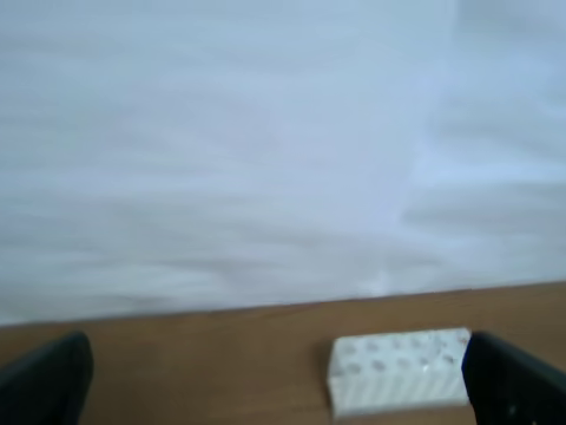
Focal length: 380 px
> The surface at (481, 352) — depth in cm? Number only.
9
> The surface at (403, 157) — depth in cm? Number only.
49
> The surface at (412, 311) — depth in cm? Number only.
63
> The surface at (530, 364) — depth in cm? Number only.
8
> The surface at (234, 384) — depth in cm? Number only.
51
